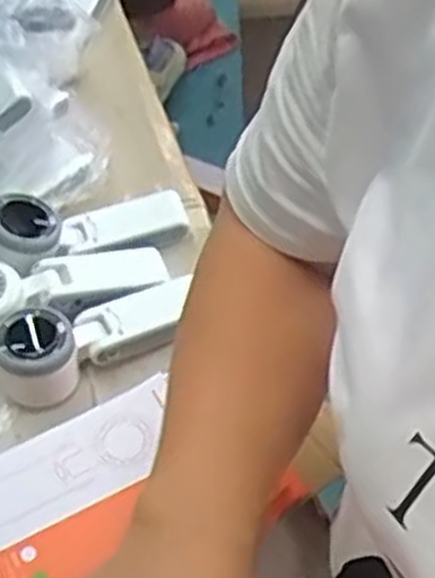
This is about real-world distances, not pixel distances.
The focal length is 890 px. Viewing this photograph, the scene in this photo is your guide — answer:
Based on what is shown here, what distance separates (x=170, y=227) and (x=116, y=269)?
0.207 feet

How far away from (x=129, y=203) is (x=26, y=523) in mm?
316

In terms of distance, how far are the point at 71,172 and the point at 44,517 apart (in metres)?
0.339

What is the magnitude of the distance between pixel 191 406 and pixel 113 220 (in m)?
0.379

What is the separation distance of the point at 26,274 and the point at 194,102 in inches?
52.92

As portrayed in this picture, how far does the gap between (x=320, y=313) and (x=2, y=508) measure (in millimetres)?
247

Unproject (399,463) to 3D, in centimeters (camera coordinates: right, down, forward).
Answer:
(5.5, 5.2, 26.1)

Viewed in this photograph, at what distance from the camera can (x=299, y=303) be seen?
1.364ft

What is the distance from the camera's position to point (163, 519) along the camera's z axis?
1.119 ft

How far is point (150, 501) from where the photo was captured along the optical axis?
13.78 inches

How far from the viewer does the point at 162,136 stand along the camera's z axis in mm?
836

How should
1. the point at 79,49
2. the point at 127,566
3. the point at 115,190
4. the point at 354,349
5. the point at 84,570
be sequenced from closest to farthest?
the point at 354,349, the point at 127,566, the point at 84,570, the point at 115,190, the point at 79,49

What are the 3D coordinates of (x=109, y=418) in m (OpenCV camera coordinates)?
(-0.071, 0.085, 0.574)

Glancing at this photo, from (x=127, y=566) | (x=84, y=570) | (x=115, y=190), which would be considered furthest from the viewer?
(x=115, y=190)

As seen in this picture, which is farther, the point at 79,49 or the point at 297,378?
the point at 79,49

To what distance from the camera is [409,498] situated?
0.849 feet

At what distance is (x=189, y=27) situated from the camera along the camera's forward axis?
78.44 inches

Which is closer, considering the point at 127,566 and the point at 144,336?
the point at 127,566

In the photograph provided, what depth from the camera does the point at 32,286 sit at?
67.0 cm

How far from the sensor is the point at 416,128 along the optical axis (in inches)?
11.33

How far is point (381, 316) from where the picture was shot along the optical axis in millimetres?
285

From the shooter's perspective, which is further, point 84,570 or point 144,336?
point 144,336

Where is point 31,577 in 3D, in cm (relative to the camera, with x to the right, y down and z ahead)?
(-11.1, 17.0, 50.9)
